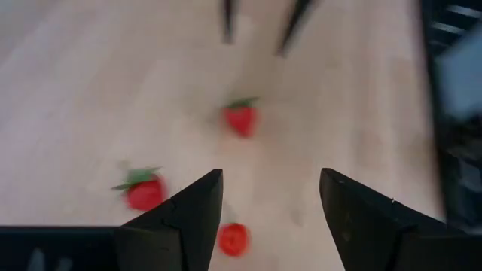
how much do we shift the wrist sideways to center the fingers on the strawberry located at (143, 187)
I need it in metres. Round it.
Something like 0.09 metres to the left.

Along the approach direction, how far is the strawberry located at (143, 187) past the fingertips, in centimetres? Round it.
About 7 centimetres along the axis.

